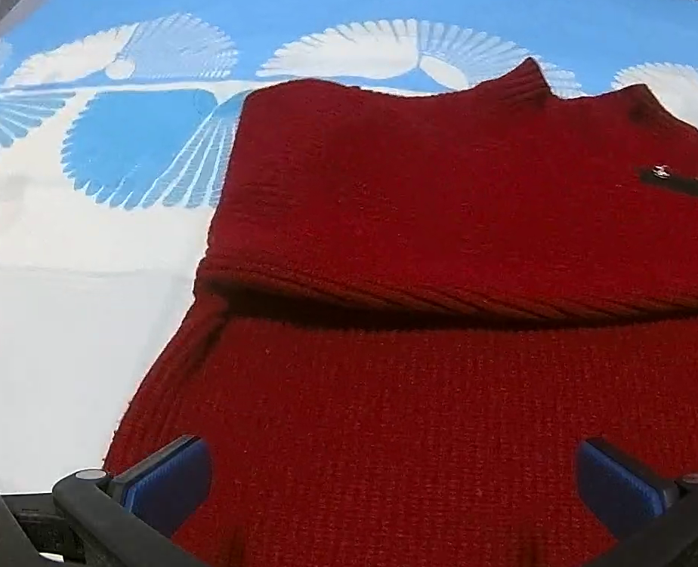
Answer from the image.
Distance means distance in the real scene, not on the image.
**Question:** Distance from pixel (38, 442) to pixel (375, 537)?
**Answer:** about 16.8 centimetres

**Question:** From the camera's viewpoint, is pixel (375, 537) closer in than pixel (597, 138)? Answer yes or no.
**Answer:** yes

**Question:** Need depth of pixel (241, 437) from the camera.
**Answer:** about 22.5 centimetres

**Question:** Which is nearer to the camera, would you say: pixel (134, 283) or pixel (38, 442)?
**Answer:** pixel (38, 442)

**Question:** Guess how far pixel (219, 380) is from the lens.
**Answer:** about 24.5 centimetres

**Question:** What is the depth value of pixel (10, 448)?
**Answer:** about 23.2 centimetres

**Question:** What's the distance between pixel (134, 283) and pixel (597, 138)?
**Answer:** about 30.3 centimetres

